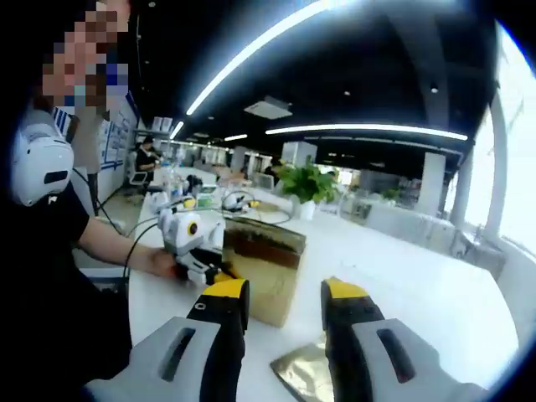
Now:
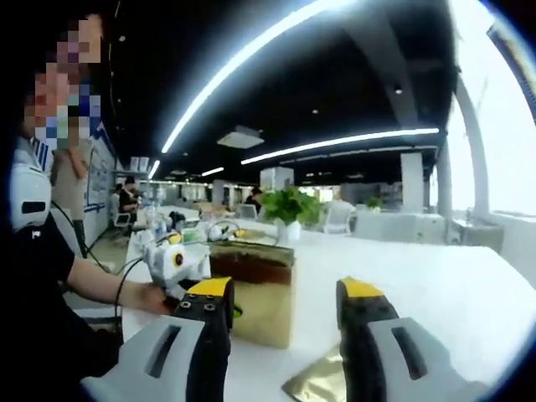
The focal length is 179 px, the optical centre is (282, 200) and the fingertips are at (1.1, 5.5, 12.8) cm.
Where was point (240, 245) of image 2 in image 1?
[255, 224]
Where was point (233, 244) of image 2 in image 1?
[248, 221]
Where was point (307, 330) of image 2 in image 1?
[303, 313]
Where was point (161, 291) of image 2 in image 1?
[171, 257]
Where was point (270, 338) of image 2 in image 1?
[268, 316]
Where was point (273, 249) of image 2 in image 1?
[286, 233]
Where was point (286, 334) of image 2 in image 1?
[283, 315]
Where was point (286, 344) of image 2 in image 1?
[282, 324]
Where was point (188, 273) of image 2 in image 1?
[200, 242]
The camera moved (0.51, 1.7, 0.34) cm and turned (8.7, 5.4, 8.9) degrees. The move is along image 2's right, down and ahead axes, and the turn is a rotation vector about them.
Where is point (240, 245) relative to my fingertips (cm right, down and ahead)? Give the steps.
Same point in image 1: (255, 224)
Lens distortion: too large to triangulate
Depth by eye: about 23.8 cm
Right of the camera: about -5.8 cm
Down from the camera: about 6.3 cm
Offset = (right, down, depth) - fingertips = (-5.8, 6.3, 23.8) - (1.1, 5.5, 12.8) = (-6.9, 0.8, 11.0) cm
Would the fingertips close on that exact spot? no
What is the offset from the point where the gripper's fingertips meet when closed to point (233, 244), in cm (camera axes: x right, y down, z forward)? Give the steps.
Same point in image 1: (248, 221)
Lens distortion: too large to triangulate
Depth by eye: about 24.1 cm
Right of the camera: about -7.0 cm
Down from the camera: about 6.2 cm
Offset = (right, down, depth) - fingertips = (-7.0, 6.2, 24.1) - (1.1, 5.5, 12.8) = (-8.1, 0.7, 11.3) cm
Would the fingertips close on that exact spot? no
